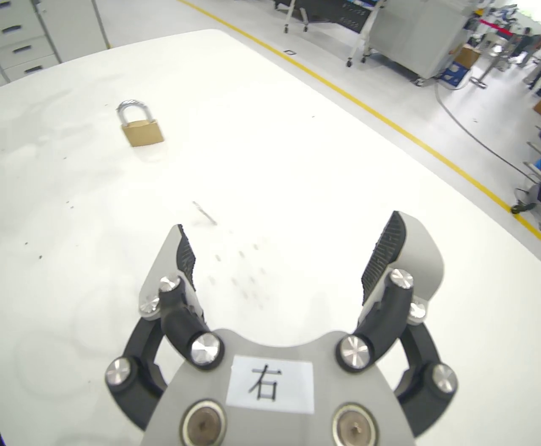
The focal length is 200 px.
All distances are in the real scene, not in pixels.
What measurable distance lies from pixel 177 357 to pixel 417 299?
0.618 feet

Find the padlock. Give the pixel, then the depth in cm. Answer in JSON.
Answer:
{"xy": [142, 128], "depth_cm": 26.3}

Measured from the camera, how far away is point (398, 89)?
2185 mm

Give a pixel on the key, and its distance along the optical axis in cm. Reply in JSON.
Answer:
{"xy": [205, 213], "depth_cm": 23.9}

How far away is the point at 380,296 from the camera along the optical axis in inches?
3.01

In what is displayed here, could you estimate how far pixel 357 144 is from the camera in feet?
1.121

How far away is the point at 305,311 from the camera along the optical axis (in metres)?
0.199

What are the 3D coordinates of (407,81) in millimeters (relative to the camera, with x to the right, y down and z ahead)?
(1635, -1604, 2352)

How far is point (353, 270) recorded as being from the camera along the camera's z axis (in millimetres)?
227

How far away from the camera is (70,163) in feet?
0.831

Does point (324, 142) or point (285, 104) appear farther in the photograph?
point (285, 104)

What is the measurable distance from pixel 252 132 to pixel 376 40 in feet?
10.441

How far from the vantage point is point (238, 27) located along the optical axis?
95.69 inches

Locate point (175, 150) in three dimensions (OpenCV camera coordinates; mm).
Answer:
(-138, -90, 284)

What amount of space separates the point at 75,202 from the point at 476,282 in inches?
19.64

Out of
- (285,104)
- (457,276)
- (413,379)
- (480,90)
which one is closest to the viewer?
(413,379)

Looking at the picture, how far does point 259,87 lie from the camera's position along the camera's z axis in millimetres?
396

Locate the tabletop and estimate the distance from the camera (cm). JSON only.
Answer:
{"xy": [68, 205], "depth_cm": 22.3}

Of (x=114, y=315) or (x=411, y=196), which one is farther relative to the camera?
(x=411, y=196)

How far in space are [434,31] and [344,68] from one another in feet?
3.356
